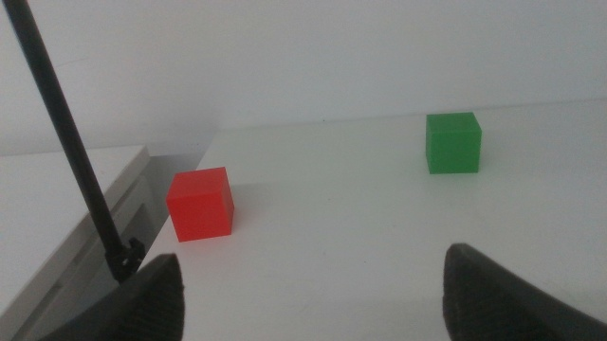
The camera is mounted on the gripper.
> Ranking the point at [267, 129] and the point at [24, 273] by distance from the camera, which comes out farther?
the point at [267, 129]
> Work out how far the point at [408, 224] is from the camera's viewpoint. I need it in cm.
about 41.3 centimeters
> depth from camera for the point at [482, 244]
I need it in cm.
about 37.4 centimeters
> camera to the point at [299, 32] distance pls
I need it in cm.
about 58.3 centimeters
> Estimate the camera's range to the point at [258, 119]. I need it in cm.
about 64.9 centimeters
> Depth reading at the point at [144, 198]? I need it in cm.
about 62.3 centimeters
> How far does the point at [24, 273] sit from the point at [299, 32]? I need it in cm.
about 42.2 centimeters
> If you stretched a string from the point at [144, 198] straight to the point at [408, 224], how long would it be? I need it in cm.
about 39.4 centimeters
